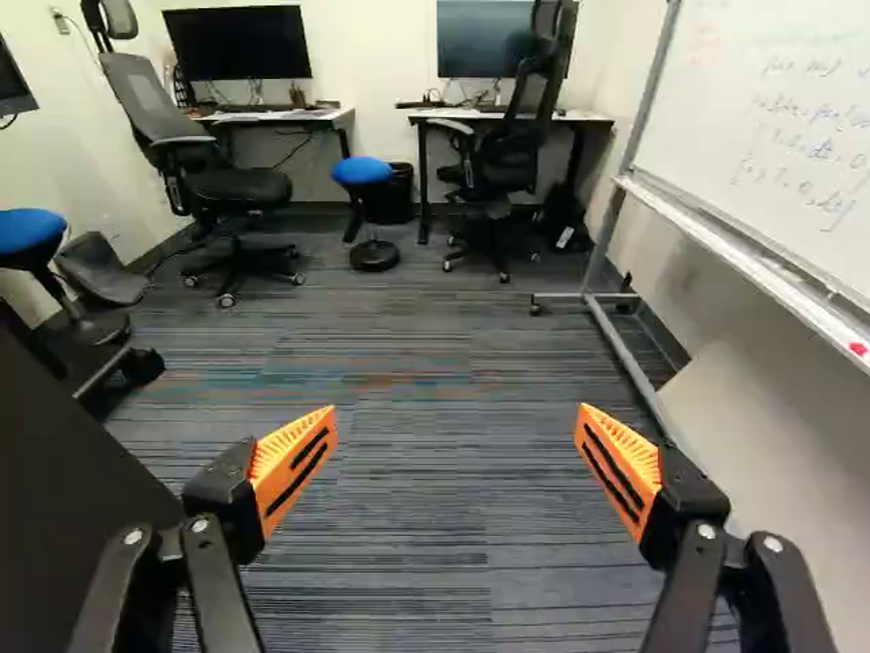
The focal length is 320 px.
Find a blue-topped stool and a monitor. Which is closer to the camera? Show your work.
Blue-topped stool: pixel (363, 170), depth ≈ 169.9 cm
Monitor: pixel (238, 44), depth ≈ 187.2 cm
Comparison: 169.9 < 187.2
Answer: blue-topped stool
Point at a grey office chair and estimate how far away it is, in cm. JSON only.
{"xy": [154, 102], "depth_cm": 143.0}
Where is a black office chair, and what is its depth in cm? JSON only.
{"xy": [524, 136], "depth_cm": 156.3}
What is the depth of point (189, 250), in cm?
220.5
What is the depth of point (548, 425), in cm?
119.4
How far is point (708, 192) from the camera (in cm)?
88.1
